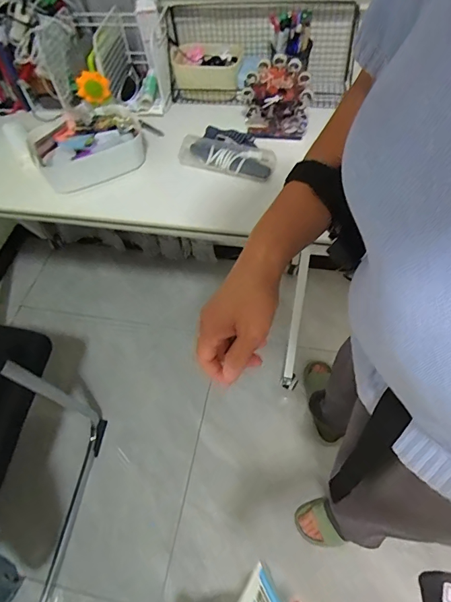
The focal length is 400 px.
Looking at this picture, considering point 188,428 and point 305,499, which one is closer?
point 305,499

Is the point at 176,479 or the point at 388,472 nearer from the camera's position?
the point at 388,472

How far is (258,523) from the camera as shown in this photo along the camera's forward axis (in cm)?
113.6

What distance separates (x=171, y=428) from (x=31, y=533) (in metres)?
0.497

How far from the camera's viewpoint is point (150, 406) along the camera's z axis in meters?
1.379

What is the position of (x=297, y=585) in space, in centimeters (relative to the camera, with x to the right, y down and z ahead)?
(19.3, 75.7, 105.5)

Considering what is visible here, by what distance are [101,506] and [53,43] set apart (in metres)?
1.221

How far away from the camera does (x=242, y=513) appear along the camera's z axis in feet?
3.767

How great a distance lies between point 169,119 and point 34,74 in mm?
275

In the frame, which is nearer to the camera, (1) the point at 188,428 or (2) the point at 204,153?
(2) the point at 204,153

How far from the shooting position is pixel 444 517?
38.5cm

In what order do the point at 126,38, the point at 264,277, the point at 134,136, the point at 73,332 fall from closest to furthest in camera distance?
1. the point at 264,277
2. the point at 134,136
3. the point at 126,38
4. the point at 73,332

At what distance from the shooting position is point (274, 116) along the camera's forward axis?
815 millimetres

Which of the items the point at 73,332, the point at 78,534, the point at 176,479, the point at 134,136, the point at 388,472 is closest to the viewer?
the point at 388,472

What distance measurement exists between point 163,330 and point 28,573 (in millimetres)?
803

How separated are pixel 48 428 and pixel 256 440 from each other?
2.088 feet

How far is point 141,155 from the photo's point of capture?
0.778 m

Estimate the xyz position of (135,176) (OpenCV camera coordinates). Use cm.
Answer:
(-17.9, -24.7, 78.9)

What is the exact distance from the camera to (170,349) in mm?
1422

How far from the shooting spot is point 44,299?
1.604 m

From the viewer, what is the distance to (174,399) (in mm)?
1415

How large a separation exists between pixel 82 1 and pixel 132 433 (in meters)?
1.175

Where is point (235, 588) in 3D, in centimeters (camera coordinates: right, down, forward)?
(2.8, 76.5, 105.4)
